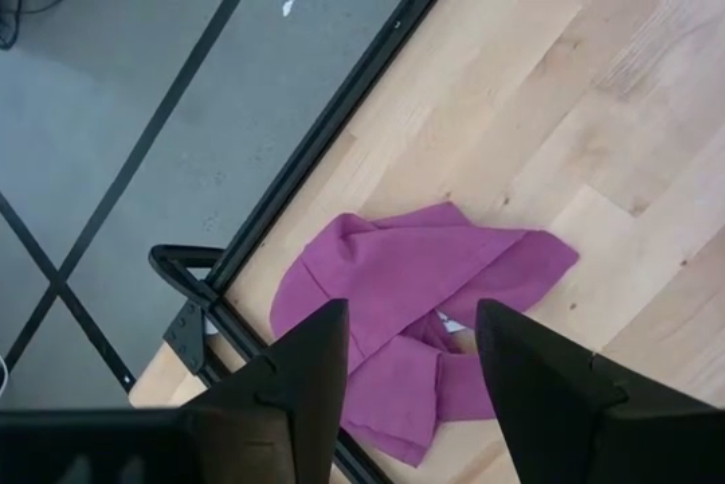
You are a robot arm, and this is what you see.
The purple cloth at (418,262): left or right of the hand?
For the purple cloth at (418,262), it's right.
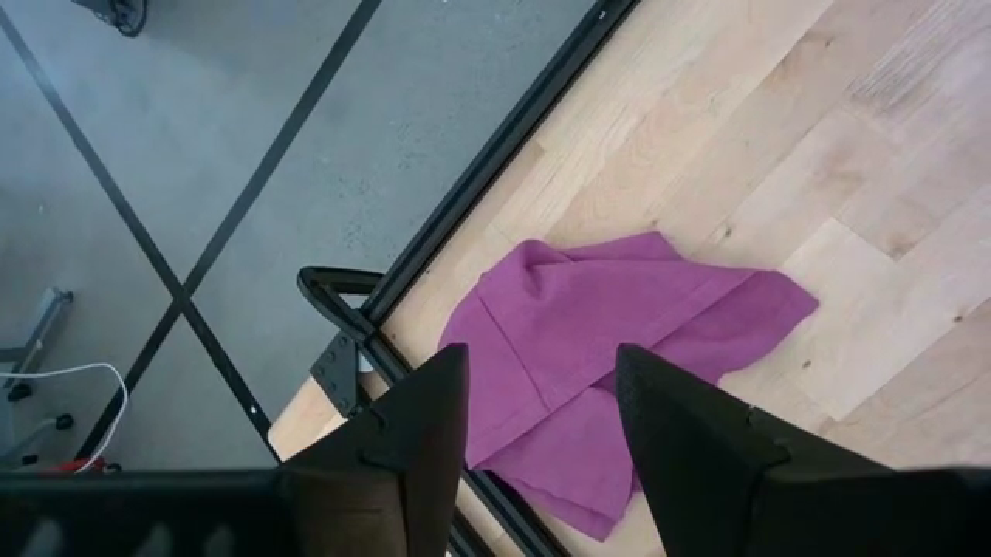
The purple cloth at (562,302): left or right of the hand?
For the purple cloth at (562,302), it's right.
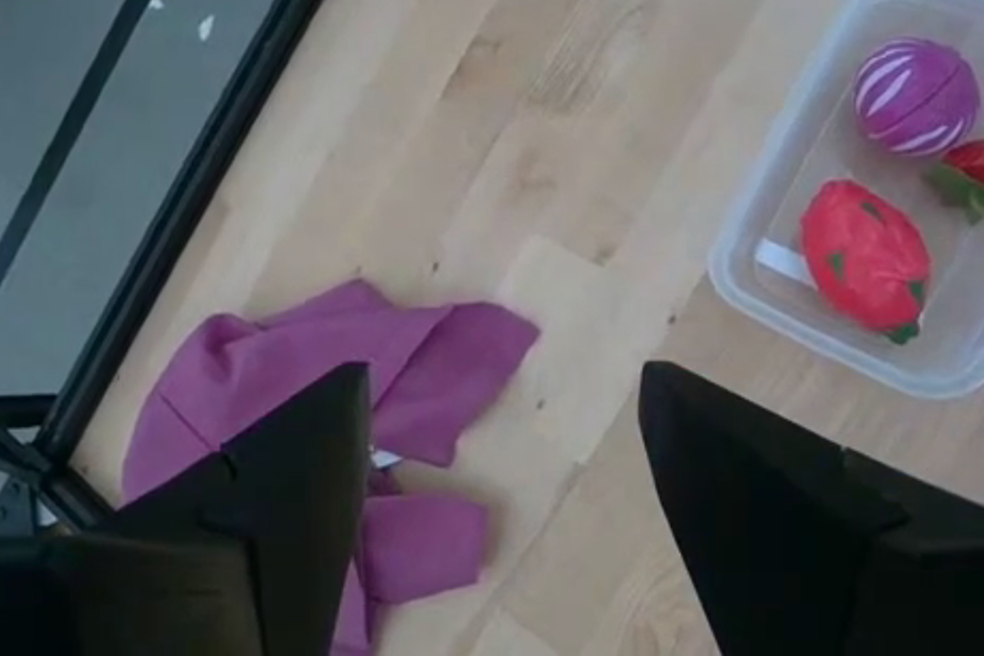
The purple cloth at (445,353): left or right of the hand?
For the purple cloth at (445,353), it's left.
